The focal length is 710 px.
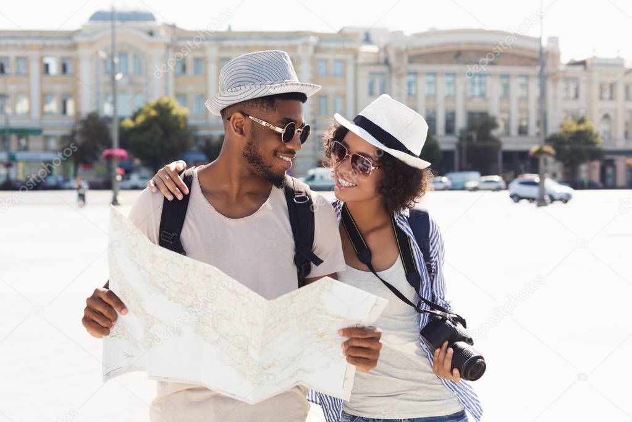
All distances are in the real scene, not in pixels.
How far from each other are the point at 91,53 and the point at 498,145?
31.6 meters

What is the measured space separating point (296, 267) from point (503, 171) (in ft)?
191

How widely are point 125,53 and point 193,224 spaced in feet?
175

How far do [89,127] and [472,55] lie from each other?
31020 millimetres

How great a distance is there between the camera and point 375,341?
6.87 feet

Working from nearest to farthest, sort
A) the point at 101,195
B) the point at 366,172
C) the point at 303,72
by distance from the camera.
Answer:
the point at 366,172, the point at 101,195, the point at 303,72

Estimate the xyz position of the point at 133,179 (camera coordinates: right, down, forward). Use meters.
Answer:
(-12.61, -2.20, 49.19)

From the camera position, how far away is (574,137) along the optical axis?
179 feet

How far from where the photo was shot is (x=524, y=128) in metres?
60.0

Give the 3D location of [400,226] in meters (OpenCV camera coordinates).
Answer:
(0.30, 0.05, 2.49)

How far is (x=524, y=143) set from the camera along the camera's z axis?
195 ft

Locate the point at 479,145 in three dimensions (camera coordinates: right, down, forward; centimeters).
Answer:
(1275, -509, 5556)

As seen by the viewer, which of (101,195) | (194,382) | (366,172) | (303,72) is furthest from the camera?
(303,72)

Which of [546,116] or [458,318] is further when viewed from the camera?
[546,116]

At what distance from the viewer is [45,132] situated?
2146 inches

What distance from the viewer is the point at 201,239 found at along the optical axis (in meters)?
2.29

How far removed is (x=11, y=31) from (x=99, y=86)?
303 inches

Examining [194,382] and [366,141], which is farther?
[366,141]

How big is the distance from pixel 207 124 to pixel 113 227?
53.8 metres

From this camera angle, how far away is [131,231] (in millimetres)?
2066

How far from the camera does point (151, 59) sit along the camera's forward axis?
173 feet

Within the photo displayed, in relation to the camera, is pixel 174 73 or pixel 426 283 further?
pixel 174 73

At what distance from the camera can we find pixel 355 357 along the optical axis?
6.84ft
